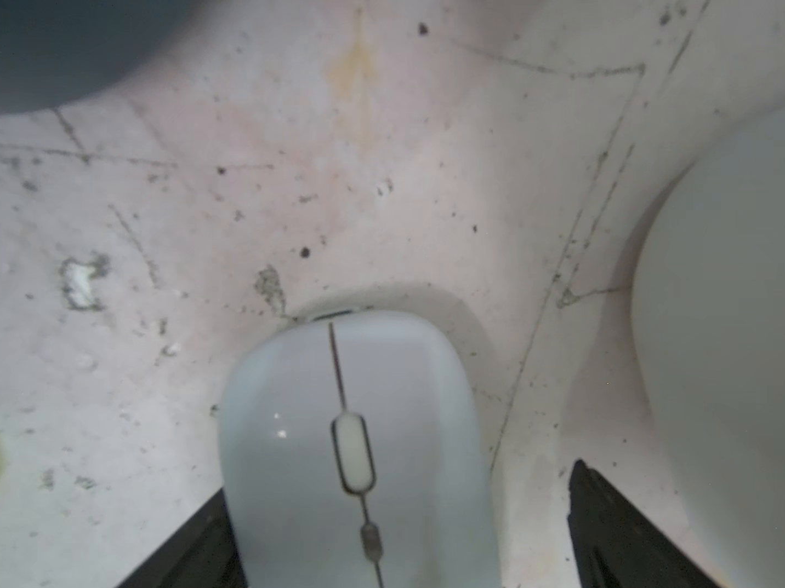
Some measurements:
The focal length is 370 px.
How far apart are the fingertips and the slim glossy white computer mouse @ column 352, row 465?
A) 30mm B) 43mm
A)
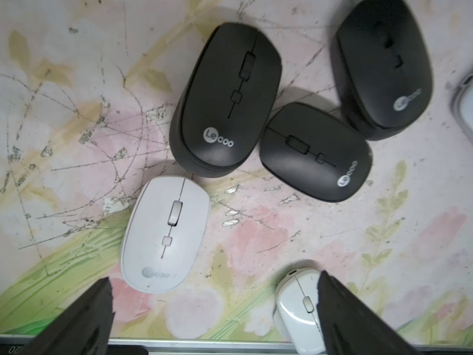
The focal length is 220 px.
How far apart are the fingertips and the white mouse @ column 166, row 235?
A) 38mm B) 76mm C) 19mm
B)
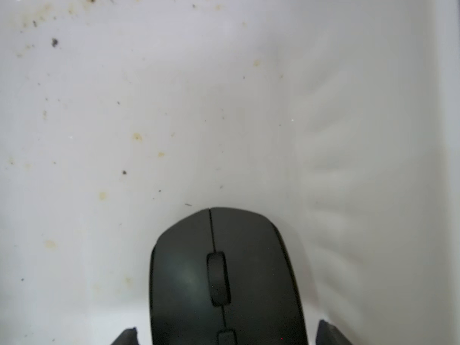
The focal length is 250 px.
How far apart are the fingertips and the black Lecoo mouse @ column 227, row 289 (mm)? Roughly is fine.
18mm
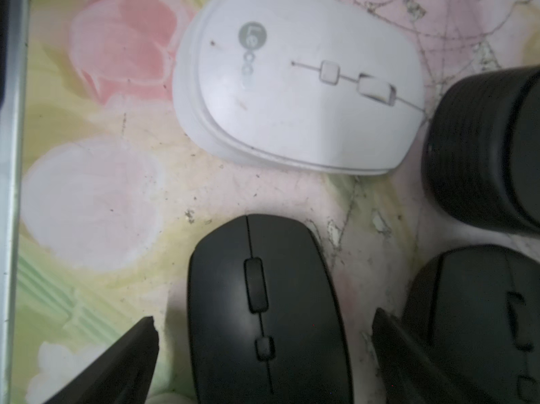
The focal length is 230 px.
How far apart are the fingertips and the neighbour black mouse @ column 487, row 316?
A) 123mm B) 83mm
B)
